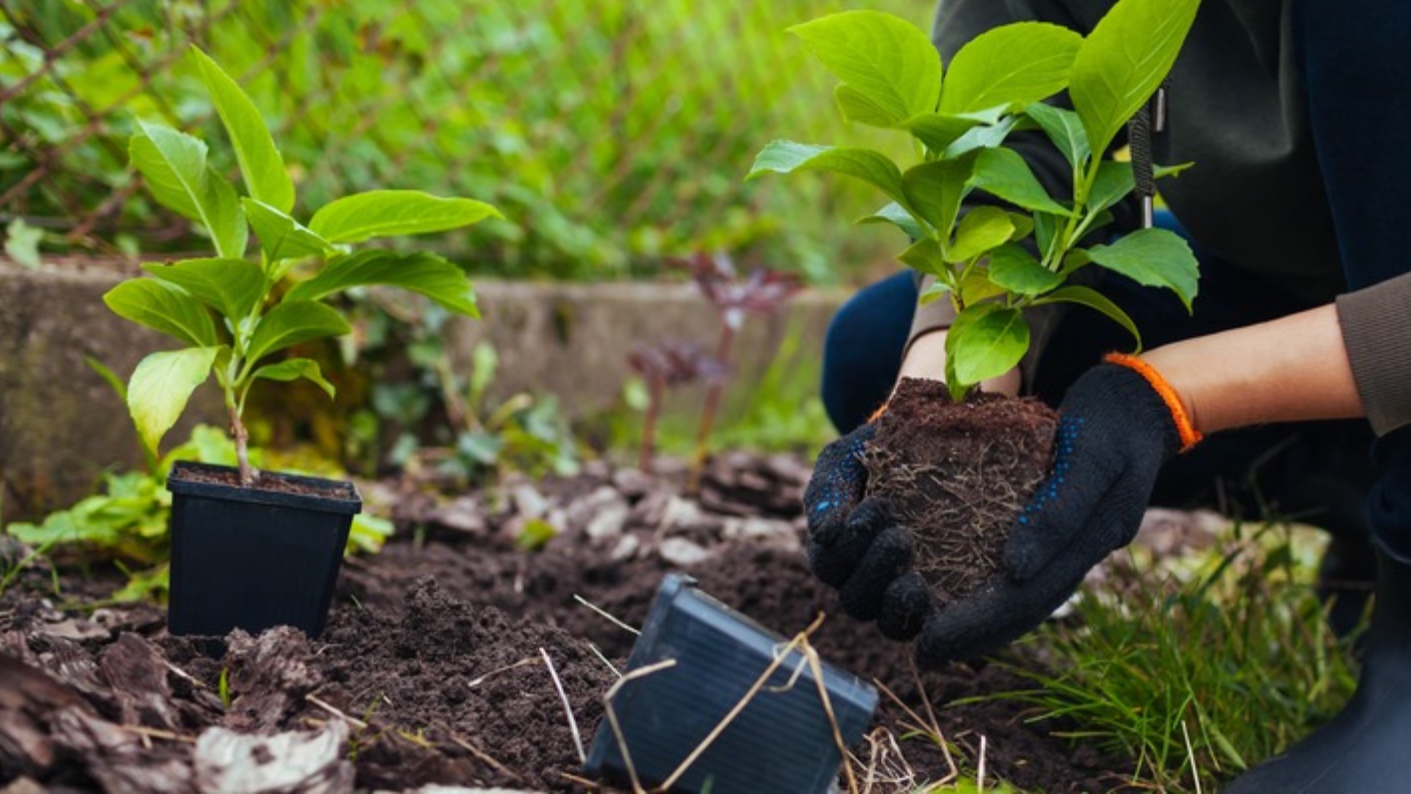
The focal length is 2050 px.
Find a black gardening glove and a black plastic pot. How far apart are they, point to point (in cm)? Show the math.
Black gardening glove: pixel (1072, 509), depth ~ 103.7 cm
Black plastic pot: pixel (254, 551), depth ~ 107.8 cm
Difference in the image plane ~ 42.3 cm
Depth difference = 107.8 - 103.7 = 4.1 cm
Distance = sqrt(difference in the image plane**2 + depth difference**2) = sqrt(42.3**2 + 4.1**2) = 42.5 cm
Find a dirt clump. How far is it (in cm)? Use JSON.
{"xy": [958, 475], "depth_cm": 106.4}
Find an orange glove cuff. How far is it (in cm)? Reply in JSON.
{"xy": [1166, 397], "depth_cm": 108.2}
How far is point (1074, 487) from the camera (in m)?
1.039
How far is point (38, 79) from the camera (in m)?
1.415
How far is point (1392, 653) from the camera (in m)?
1.157
